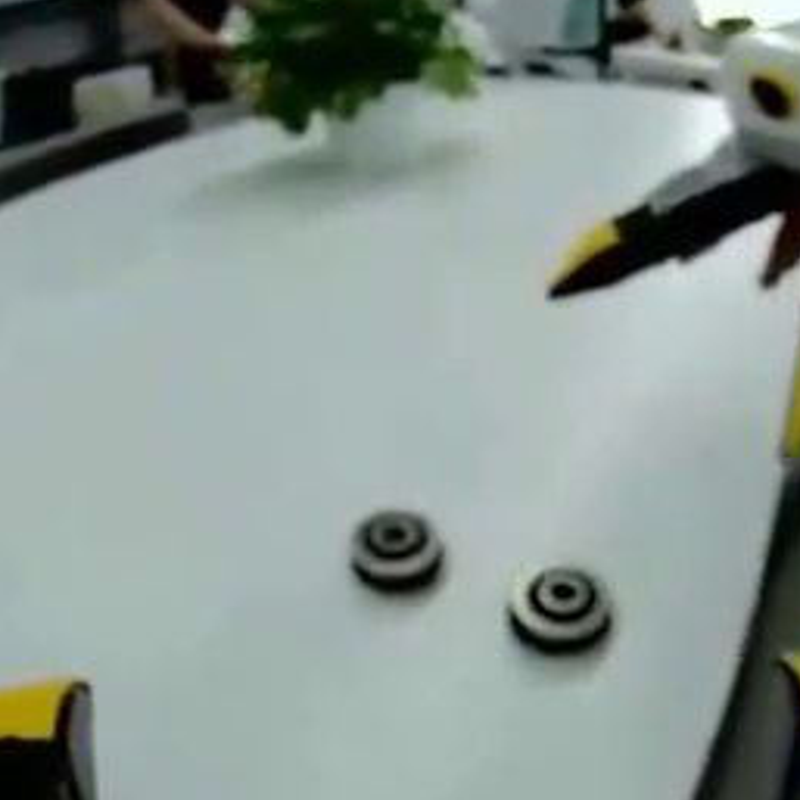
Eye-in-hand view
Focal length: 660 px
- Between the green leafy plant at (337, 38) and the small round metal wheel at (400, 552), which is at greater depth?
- the green leafy plant
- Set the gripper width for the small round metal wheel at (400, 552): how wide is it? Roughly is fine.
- 0.04 m
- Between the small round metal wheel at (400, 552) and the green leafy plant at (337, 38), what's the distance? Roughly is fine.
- 0.71 m
